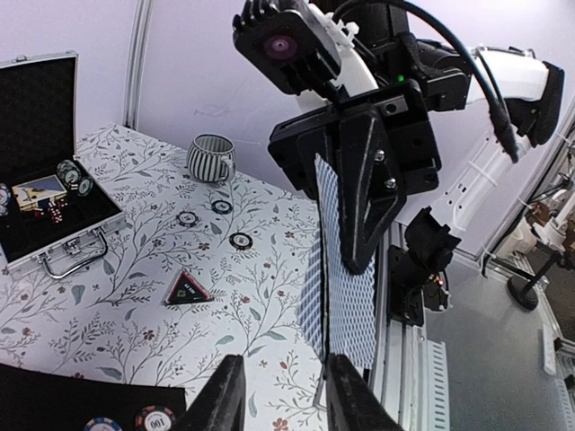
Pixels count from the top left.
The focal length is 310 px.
How far is it from pixel 160,330 over to pixel 488,21 in inches? Answer in JSON.
Answer: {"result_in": 30.7}
Along the optical axis, what's the offset from pixel 214,359 to pixel 504,354 in inches? Answer in JSON.
Answer: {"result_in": 4.5}
Please compare pixel 468,415 and pixel 71,365 and say which is nearer to the camera. Answer in JSON.
Answer: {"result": "pixel 71,365"}
